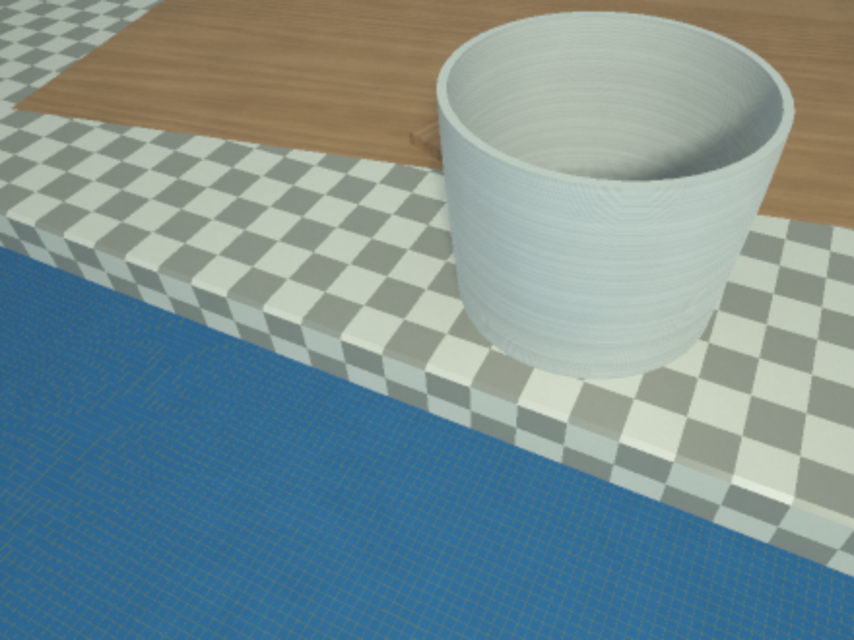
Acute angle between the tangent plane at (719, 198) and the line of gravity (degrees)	1
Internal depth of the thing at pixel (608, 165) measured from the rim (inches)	3.2
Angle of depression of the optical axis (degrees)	47
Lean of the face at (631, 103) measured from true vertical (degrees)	3
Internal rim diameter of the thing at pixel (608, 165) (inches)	4.1
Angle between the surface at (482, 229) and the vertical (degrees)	3
